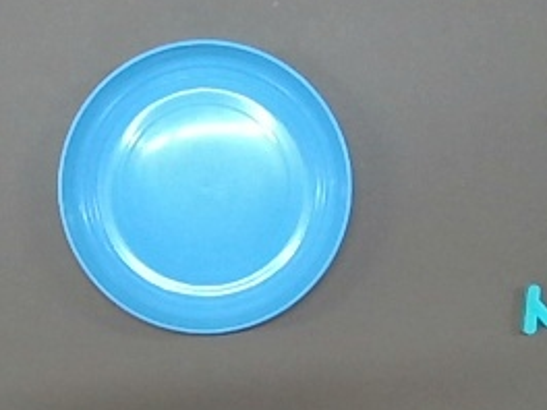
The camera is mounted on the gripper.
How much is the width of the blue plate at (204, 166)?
Approx. 197 mm.
